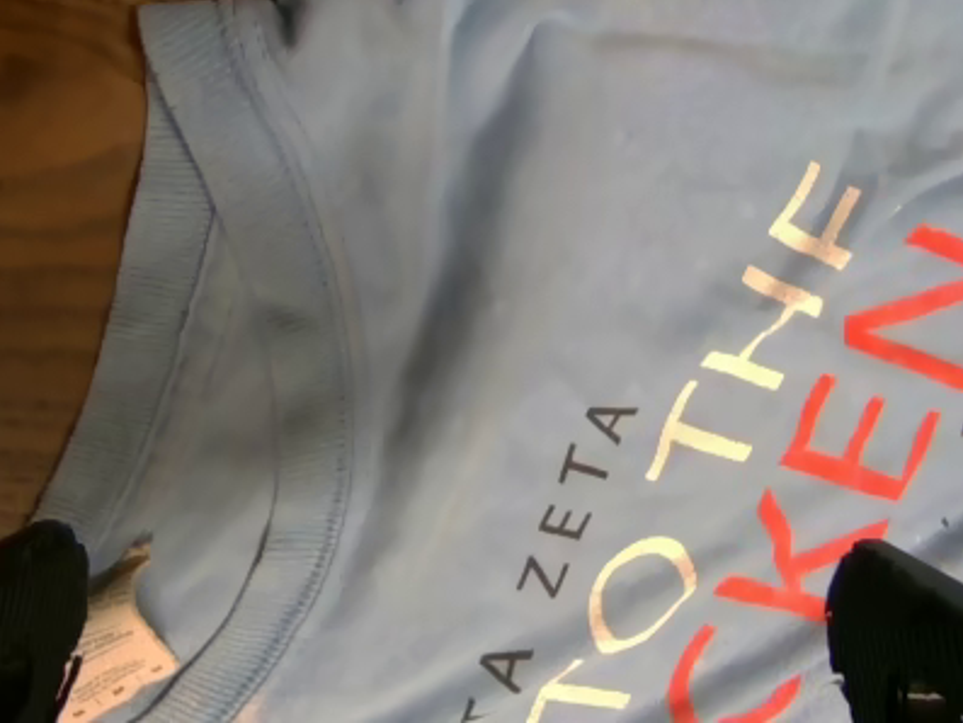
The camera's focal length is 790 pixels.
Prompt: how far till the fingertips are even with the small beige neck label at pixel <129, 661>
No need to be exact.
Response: Roughly 2 in ahead of the tips.

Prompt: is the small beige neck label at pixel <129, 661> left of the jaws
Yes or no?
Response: Yes

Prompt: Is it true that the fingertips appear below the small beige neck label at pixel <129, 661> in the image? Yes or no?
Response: No.

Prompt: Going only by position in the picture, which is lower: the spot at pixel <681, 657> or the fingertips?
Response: In the picture, the spot at pixel <681, 657> appears lower than the fingertips.

